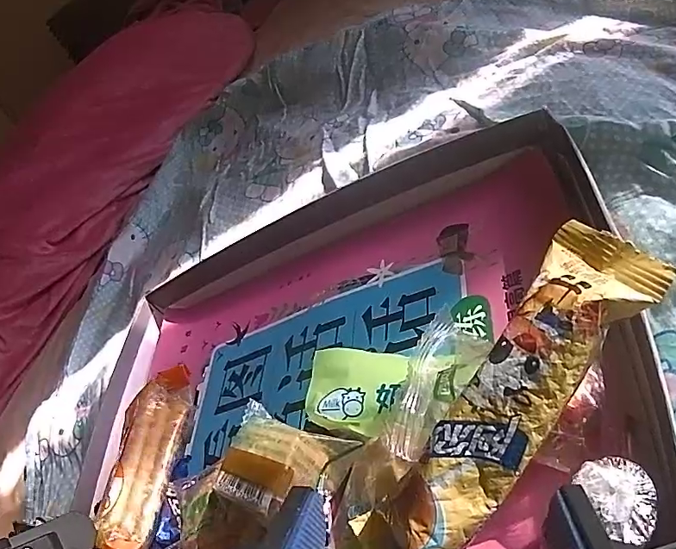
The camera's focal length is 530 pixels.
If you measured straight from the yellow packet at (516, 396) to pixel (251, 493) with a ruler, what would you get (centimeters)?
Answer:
roughly 9.8 cm
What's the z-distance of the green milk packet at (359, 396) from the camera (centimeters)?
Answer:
roughly 19.5 cm
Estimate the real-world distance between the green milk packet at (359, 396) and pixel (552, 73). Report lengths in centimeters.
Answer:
roughly 30.1 cm
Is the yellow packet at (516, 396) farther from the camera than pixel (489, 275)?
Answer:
no
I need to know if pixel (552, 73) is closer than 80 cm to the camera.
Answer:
yes
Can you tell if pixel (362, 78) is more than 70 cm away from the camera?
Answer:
no
